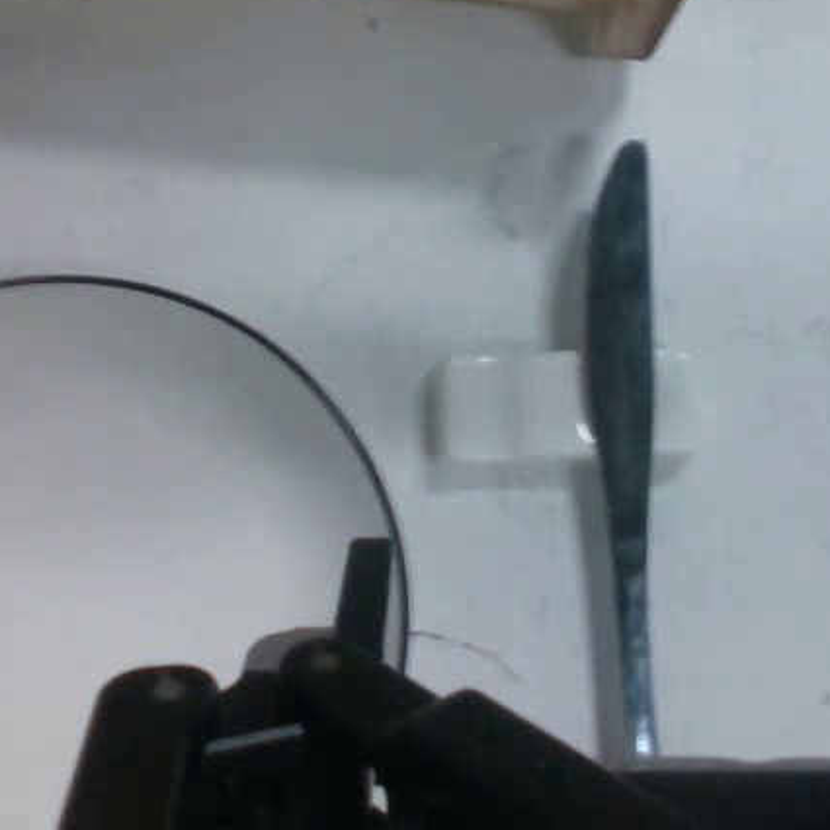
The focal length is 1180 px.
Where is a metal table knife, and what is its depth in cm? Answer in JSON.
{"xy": [618, 268], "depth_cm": 32.1}
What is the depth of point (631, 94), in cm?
36.0
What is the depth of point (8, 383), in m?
0.322
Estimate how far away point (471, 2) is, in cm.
36.3
